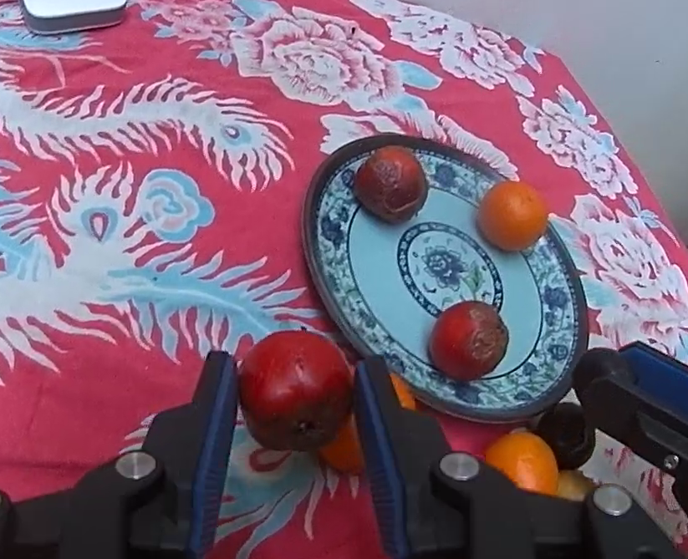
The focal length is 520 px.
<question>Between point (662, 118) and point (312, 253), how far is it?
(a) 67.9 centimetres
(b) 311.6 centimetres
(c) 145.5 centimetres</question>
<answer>(a) 67.9 centimetres</answer>
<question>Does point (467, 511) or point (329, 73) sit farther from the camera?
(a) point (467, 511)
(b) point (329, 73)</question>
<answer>(b) point (329, 73)</answer>
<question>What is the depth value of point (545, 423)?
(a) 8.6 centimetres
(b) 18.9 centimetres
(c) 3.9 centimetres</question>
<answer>(b) 18.9 centimetres</answer>
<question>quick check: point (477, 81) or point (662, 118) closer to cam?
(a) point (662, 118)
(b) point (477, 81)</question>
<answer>(b) point (477, 81)</answer>
